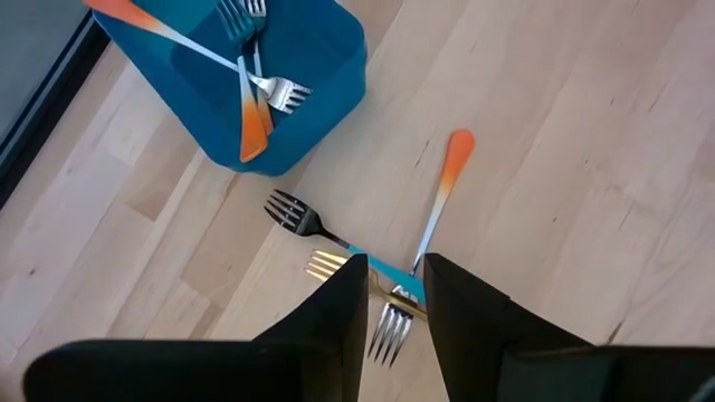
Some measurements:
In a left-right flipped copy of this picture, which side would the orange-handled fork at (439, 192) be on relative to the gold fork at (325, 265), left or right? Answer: left
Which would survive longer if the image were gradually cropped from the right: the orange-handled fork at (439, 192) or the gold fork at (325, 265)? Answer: the gold fork
